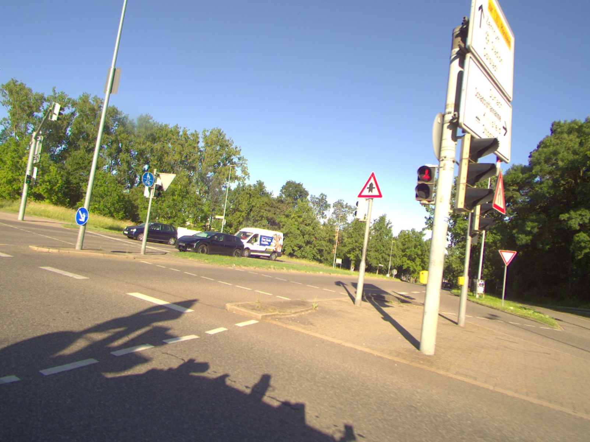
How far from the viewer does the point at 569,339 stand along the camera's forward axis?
10784 millimetres

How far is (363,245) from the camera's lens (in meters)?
78.1

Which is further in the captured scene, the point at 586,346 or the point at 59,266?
the point at 586,346

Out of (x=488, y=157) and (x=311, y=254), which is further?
(x=311, y=254)

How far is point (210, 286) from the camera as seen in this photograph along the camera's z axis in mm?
9285

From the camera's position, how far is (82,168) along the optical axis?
247ft

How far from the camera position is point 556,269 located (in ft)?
109

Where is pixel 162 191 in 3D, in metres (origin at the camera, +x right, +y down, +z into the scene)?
(-5.77, -1.22, 15.92)

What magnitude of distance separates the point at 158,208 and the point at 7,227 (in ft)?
161

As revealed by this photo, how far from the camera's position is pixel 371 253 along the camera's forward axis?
78.7 meters

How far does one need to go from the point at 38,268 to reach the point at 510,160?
32.9 ft

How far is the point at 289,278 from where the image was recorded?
1528 centimetres

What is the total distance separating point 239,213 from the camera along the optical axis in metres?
72.2

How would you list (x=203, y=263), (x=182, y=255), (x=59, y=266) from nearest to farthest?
(x=59, y=266)
(x=203, y=263)
(x=182, y=255)

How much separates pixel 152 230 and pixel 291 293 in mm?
18625

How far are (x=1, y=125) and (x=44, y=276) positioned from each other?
95120 mm

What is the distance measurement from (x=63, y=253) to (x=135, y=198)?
67485 millimetres

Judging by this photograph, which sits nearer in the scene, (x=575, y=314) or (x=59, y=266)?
(x=59, y=266)

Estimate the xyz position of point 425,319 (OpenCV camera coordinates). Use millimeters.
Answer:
(3499, 2542, 9694)

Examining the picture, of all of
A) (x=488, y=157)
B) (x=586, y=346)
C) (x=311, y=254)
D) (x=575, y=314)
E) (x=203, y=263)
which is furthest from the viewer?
(x=311, y=254)

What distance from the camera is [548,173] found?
22991 mm

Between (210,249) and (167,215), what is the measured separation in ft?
173

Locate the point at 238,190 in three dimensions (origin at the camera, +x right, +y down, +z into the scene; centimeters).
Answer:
(-1168, -595, 7479)
